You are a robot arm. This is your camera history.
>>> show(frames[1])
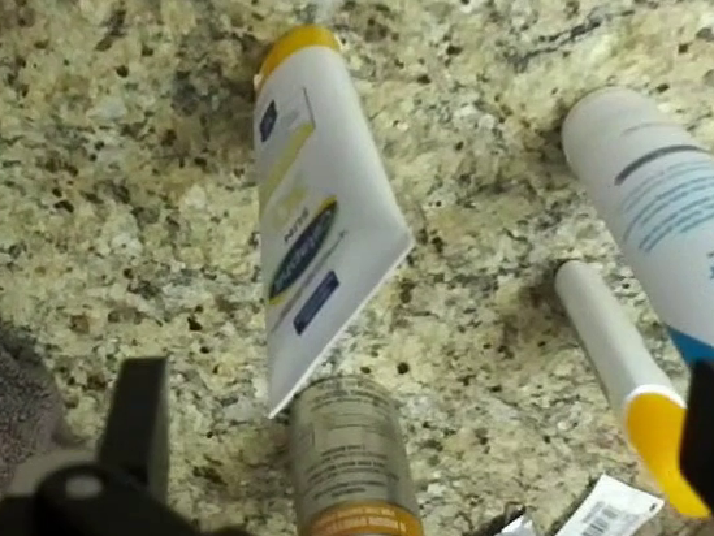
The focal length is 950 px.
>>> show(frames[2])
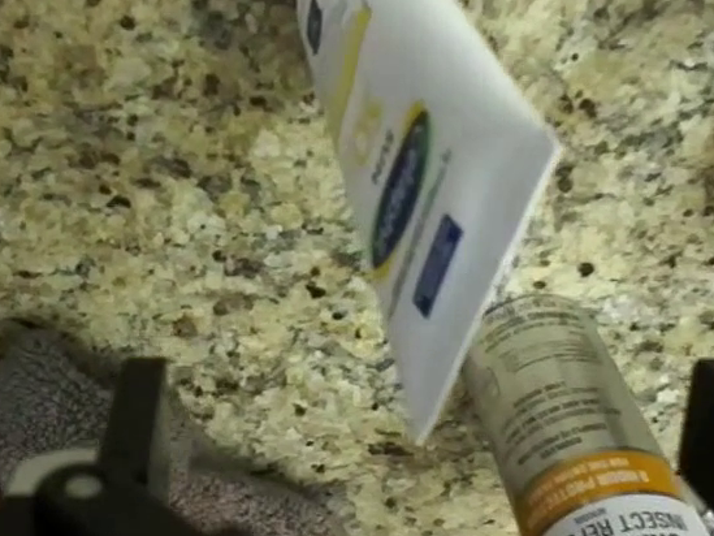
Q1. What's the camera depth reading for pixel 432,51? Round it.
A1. 17 cm

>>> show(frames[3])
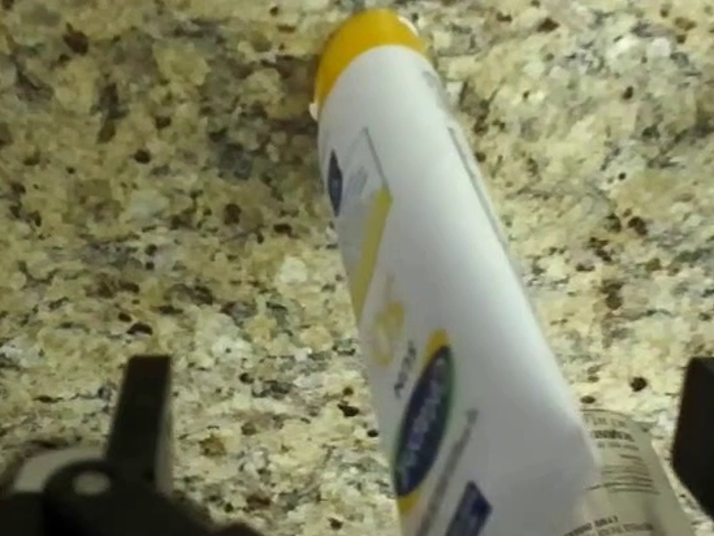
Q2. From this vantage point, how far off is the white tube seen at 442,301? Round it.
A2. 15 cm

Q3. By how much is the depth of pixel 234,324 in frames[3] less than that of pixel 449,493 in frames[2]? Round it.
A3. 13 cm

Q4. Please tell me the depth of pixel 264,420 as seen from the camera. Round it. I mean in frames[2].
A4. 38 cm

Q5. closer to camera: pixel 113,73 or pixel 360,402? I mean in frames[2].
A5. Pixel 113,73

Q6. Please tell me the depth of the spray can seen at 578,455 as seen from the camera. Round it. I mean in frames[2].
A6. 30 cm

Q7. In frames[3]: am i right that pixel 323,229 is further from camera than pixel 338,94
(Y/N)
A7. Y

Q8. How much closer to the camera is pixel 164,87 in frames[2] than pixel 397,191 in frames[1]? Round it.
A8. 11 cm

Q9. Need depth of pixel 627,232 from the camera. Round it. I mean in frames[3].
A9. 30 cm

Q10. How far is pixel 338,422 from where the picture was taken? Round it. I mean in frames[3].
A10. 33 cm

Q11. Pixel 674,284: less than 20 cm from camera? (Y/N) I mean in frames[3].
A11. N

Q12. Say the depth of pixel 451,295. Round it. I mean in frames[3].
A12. 15 cm

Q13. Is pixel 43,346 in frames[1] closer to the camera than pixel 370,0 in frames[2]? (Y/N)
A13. N

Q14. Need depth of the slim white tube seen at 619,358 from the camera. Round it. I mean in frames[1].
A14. 36 cm

